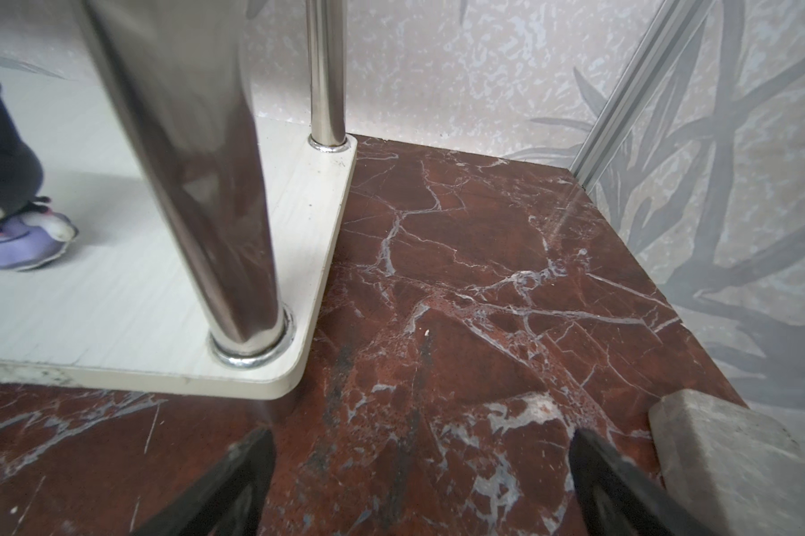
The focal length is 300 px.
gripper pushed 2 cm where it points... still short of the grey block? yep
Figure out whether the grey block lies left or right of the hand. right
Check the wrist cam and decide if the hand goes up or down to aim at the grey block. down
